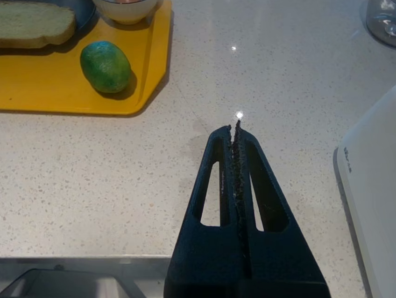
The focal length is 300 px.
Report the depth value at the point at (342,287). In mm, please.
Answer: Estimated at 312 millimeters.
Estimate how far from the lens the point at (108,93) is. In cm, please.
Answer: That's 42 centimeters.
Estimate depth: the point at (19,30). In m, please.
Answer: Close to 0.45 meters.
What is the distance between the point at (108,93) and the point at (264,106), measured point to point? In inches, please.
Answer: Best guess: 9 inches.
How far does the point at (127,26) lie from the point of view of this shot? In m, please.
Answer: Around 0.51 meters.
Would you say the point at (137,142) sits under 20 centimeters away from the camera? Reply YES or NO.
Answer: NO
